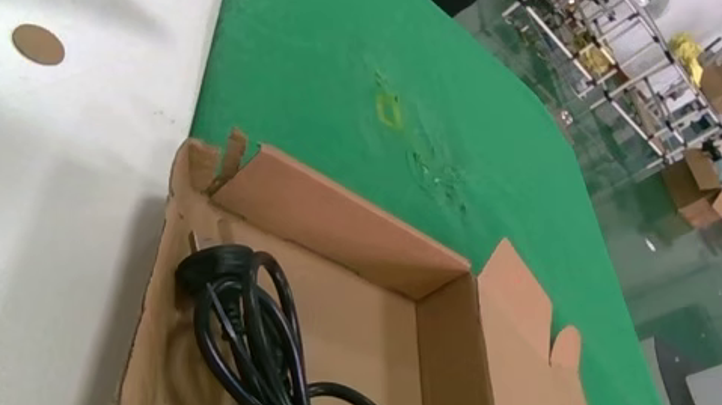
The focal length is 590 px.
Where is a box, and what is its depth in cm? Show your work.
Position in the image: (692, 182)
Endpoints: (679, 161), (717, 221)
Span in pixels = √((717 − 679)² + (221 − 161)²) = 71 px
Actual span ≈ 60.1 cm
Depth = focal length × actual span / span in pixels = 590 × 60.1 / 71 = 499.4 cm
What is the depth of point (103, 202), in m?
0.290
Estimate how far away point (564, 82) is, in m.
4.460
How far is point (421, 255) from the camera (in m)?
0.384
